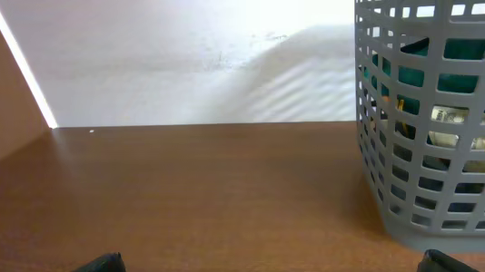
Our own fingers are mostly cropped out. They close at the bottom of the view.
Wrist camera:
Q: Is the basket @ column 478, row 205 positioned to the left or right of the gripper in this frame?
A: Hmm, right.
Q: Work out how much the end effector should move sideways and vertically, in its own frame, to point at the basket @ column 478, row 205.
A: It's 17.9 cm right and 7.4 cm down in the gripper's frame.
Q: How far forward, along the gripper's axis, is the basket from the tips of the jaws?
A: The basket: 14.5 cm.
